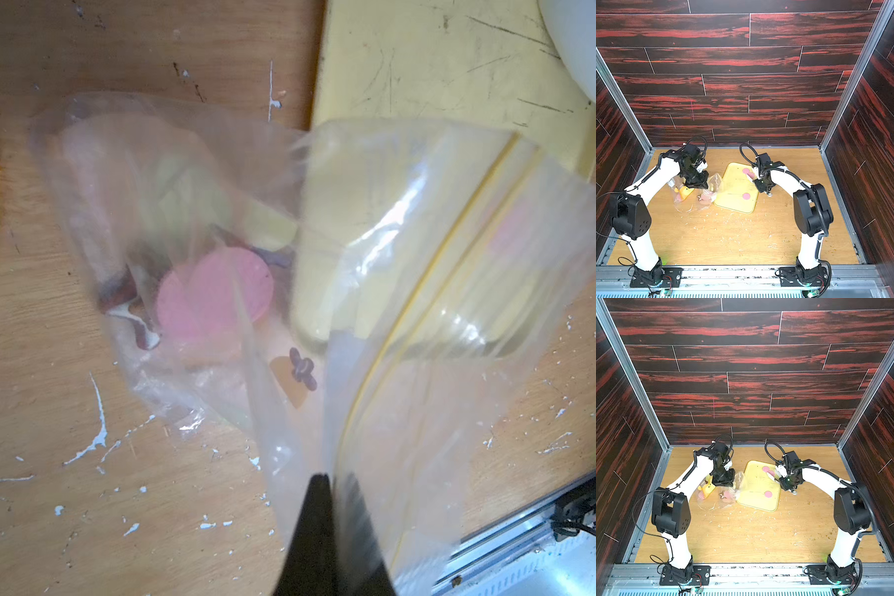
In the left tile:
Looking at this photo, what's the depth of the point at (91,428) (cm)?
20.6 cm
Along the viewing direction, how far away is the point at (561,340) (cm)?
31.4 cm
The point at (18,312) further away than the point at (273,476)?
No
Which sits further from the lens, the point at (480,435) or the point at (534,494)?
The point at (534,494)
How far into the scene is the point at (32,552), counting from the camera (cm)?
21.9 cm
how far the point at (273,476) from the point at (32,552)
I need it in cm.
15.2 cm
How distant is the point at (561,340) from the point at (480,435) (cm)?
12.1 cm
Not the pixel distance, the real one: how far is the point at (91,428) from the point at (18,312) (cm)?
7.4 cm
